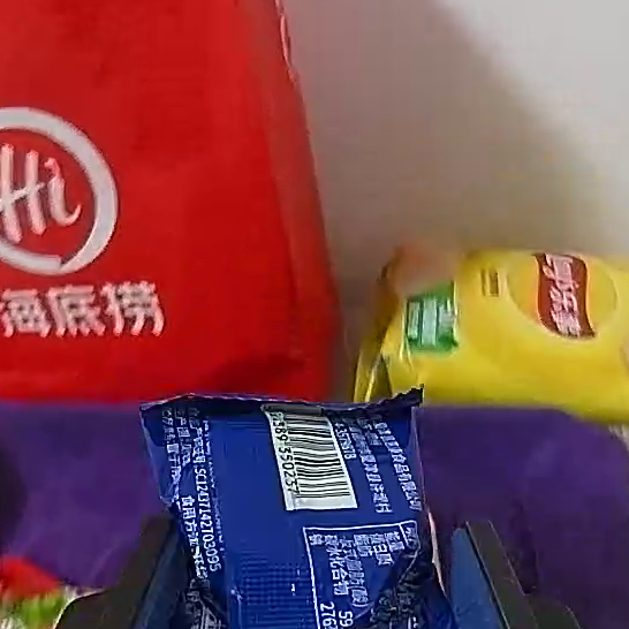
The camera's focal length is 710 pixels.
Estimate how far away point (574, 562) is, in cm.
26.1
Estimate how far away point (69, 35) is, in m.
0.236
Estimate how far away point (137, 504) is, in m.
0.339
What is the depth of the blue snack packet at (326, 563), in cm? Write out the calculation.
True span ~ 3.9 cm
Opposite edges: (190, 572), (433, 557)
Apparent span = sqrt((433 - 190)**2 + (572 - 557)**2) = 243 px
Distance = focal length * true span / apparent span = 710 * 3.9 / 243 = 11.4 cm
